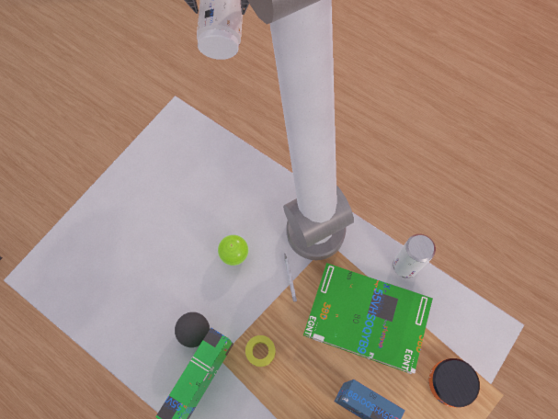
From the camera, how far is the book at (369, 318)? Use cm. Just the number.
=> 99.0
From the camera, how far is point (80, 228)? Use cm. Just the number.
=> 109.6
From the camera, how far is the box at (370, 406)? Use cm. Just the number.
=> 80.3
